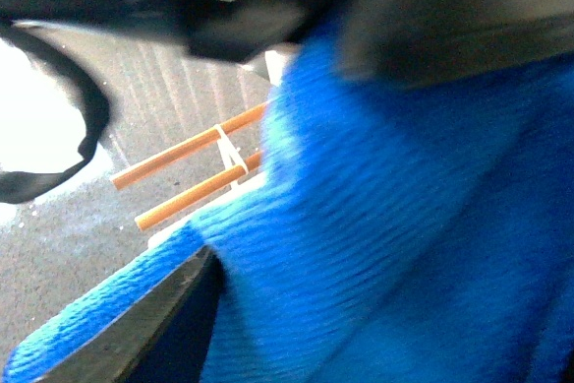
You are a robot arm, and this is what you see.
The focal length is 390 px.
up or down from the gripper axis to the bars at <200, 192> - down
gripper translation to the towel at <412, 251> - right 0.5 inches, then up 0.6 inches, then back 0.6 inches
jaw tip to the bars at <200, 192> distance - 13.2 inches
